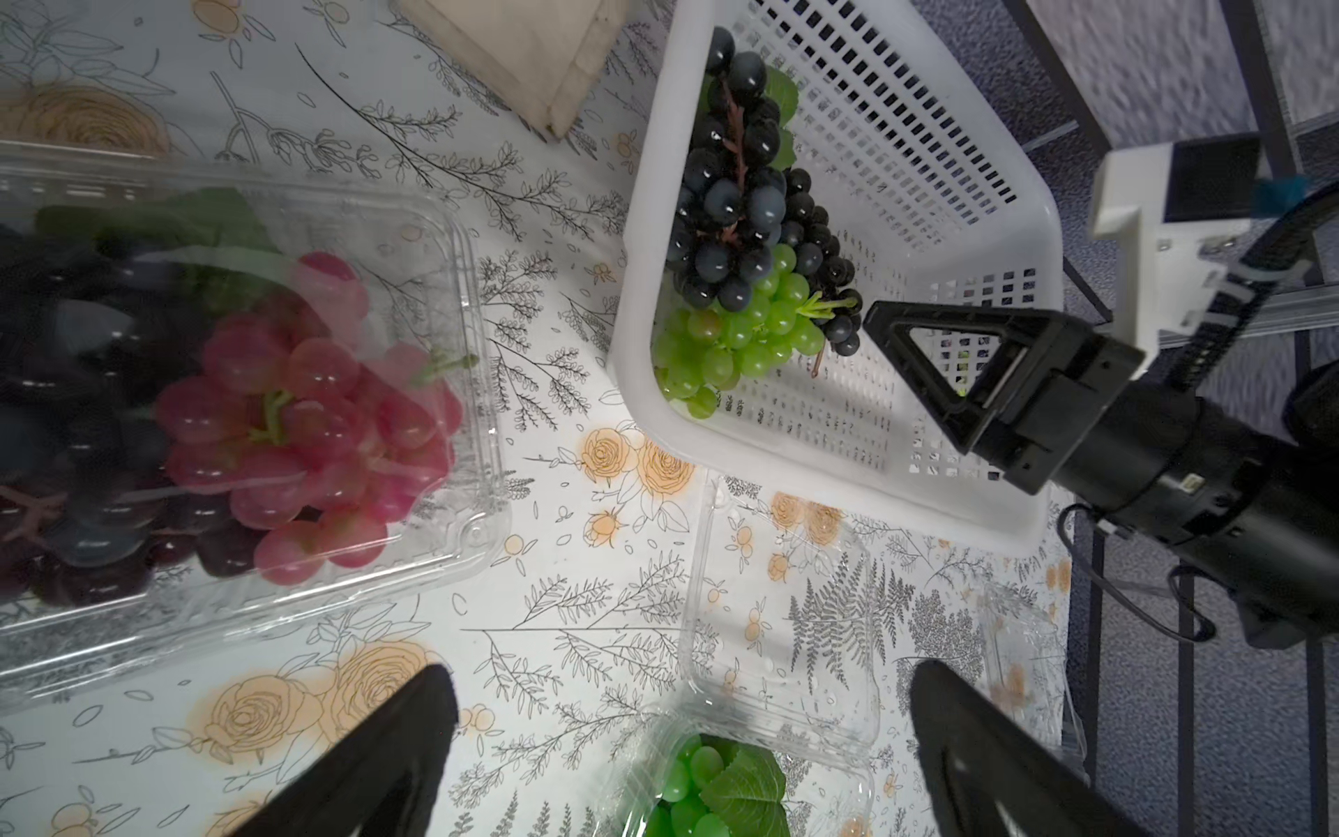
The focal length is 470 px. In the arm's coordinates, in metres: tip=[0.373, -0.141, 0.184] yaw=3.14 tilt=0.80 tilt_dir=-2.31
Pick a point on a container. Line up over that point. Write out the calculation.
Container: at (160, 289)
Where the gripper would land: (487, 555)
Offset right in the picture ≈ -0.102 m
Offset up in the picture ≈ 0.087 m
Picture right, in the arm's axes = (cos(yaw), sin(yaw)) = (cos(3.14), sin(3.14)) = (-1.000, 0.002)
Picture up, in the arm's axes = (-sin(yaw), cos(yaw)) = (-0.002, -1.000)
Move = offset right * picture right + offset up * picture up = -0.102 * (-1.000, 0.002) + 0.087 * (-0.002, -1.000) = (0.102, -0.087) m
New position = tip + move = (0.373, -0.141) + (0.102, -0.087) = (0.475, -0.228) m
Length of the move = sqrt(0.102^2 + (-0.087)^2) = 0.134 m
Lined up before the move (within 0.02 m)? 0.134 >= 0.02, so no
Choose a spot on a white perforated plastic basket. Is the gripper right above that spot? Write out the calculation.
White perforated plastic basket: at (932, 190)
Where the gripper would land: (487, 555)
Offset right in the picture ≈ 0.298 m
Offset up in the picture ≈ 0.231 m
Picture right, in the arm's axes = (cos(yaw), sin(yaw)) = (cos(3.14), sin(3.14)) = (-1.000, 0.002)
Picture up, in the arm's axes = (-sin(yaw), cos(yaw)) = (-0.002, -1.000)
Move = offset right * picture right + offset up * picture up = 0.298 * (-1.000, 0.002) + 0.231 * (-0.002, -1.000) = (-0.298, -0.230) m
New position = tip + move = (0.373, -0.141) + (-0.298, -0.230) = (0.075, -0.371) m
Length of the move = sqrt((-0.298)^2 + (-0.230)^2) = 0.376 m
Lined up (within 0.02 m)? 0.376 >= 0.02, so no
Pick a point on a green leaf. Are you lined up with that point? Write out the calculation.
Green leaf: at (746, 792)
Where the gripper would land: (487, 555)
Offset right in the picture ≈ 0.123 m
Offset up in the picture ≈ -0.122 m
Picture right, in the arm's axes = (cos(yaw), sin(yaw)) = (cos(3.14), sin(3.14)) = (-1.000, 0.002)
Picture up, in the arm's axes = (-sin(yaw), cos(yaw)) = (-0.002, -1.000)
Move = offset right * picture right + offset up * picture up = 0.123 * (-1.000, 0.002) + (-0.122) * (-0.002, -1.000) = (-0.123, 0.122) m
New position = tip + move = (0.373, -0.141) + (-0.123, 0.122) = (0.250, -0.019) m
Length of the move = sqrt((-0.123)^2 + 0.122^2) = 0.173 m
Lined up (within 0.02 m)? 0.173 >= 0.02, so no
